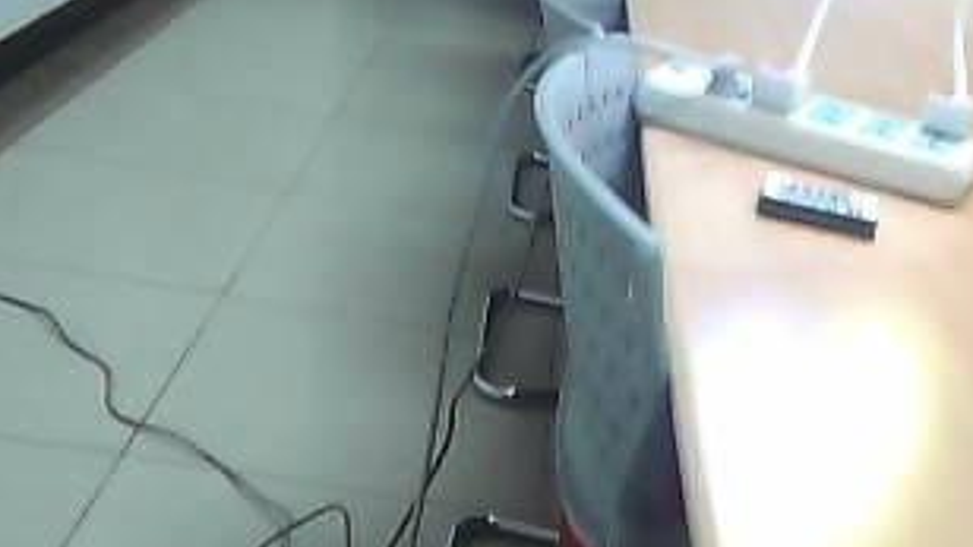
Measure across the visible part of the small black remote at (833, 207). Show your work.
Physical size ≈ 8.0 cm
Edge pixels: (763, 191), (877, 218)
Apparent size = √((877 - 763)² + (218 - 191)²) = 117 px
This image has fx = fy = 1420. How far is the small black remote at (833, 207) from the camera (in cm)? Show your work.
Distance from the camera = focal length × physical size / apparent size = 1420 × 8.0 / 117 = 97.1 cm
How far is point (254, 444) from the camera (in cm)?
207.0
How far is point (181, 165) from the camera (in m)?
3.080
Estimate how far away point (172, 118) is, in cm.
336.4
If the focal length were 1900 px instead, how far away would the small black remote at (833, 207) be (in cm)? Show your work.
Distance from the camera = focal length × physical size / apparent size = 1900 × 8.0 / 117 = 129.9 cm
